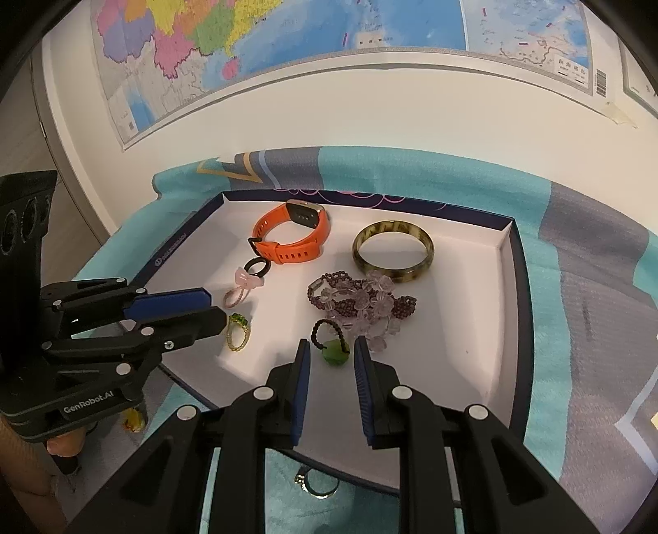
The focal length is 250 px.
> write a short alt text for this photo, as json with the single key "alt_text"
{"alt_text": "robot grippers around a shallow white tray of bracelets, rings and an orange wristband on a teal and grey cloth"}
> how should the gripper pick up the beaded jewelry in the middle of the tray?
grip it gently and lift slowly, so the strands don't snag or snap.
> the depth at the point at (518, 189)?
18 cm
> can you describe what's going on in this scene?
black grippers are positioned around a shallow white tray with a dark rim, which holds an orange wristband, a bangle, some beaded jewelry and a few small rings or bands. the tray sits on a teal and grey patterned cloth, and there's a colourful map on the wall behind it.
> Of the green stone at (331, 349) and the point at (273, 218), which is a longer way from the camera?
the point at (273, 218)
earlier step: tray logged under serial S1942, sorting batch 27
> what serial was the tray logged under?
the tray was logged under serial S1942.
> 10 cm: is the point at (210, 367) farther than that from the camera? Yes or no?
yes
